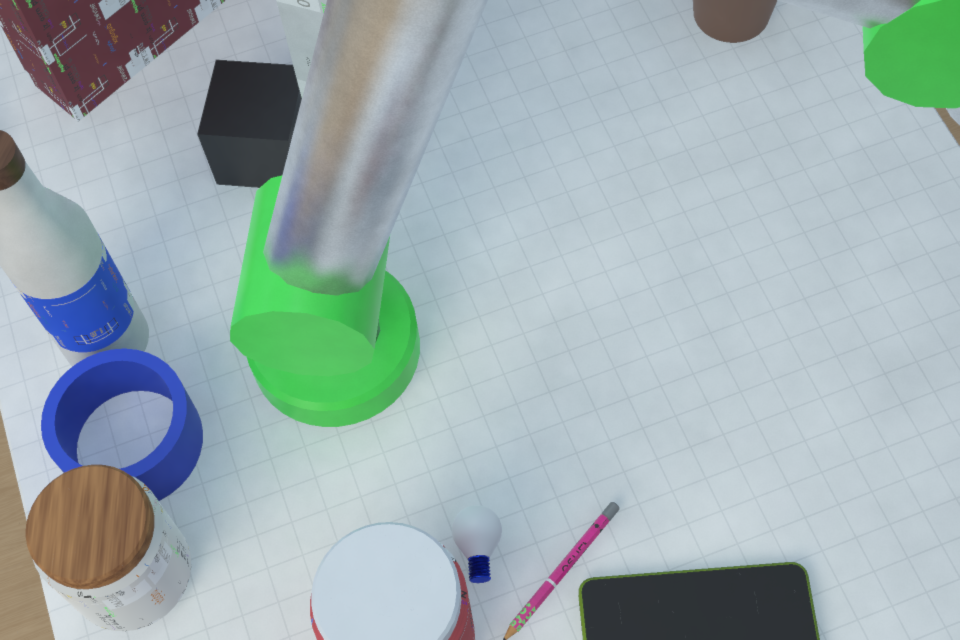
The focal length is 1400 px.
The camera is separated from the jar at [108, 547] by 0.801 m.
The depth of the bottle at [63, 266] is 0.838 m.
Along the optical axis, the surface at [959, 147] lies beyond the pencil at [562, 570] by 0.138 m.
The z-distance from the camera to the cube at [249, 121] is 0.976 m.
